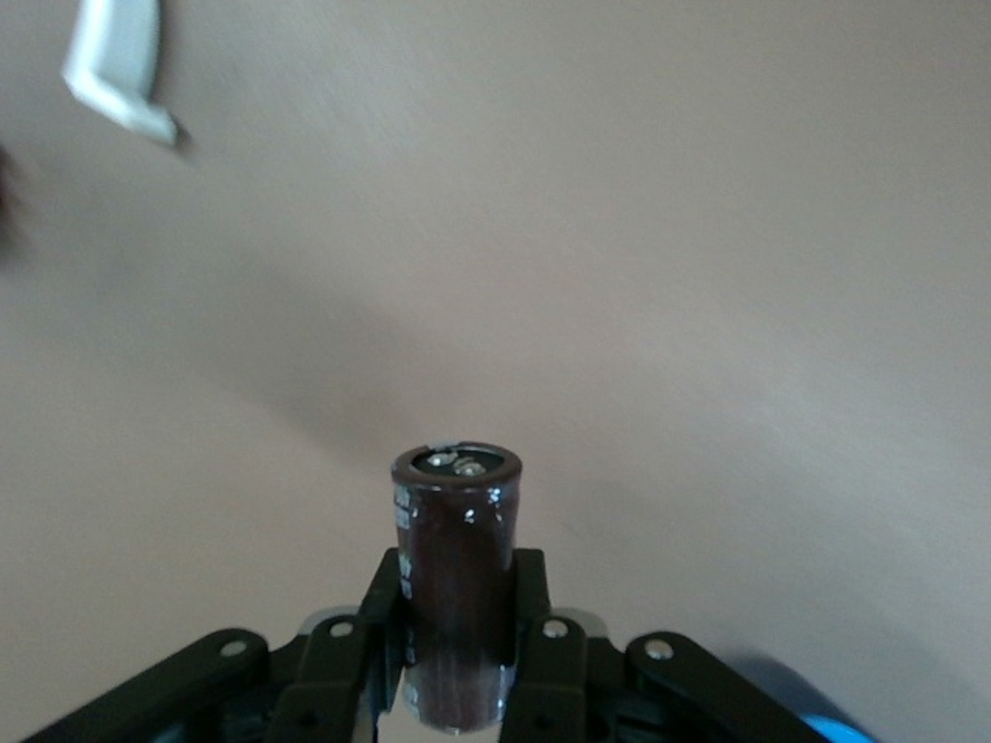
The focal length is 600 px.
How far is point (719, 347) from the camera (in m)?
0.244
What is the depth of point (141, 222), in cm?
24.3
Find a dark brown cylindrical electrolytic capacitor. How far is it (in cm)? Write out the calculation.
Location: (456, 488)
Opposite edges: (403, 587), (513, 587)
Size in pixels = 513 - 403 = 110 px
True size: about 2.5 cm
Distance = focal length * true size / size in pixels = 600 * 2.5 / 110 = 13.6 cm
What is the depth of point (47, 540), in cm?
26.9
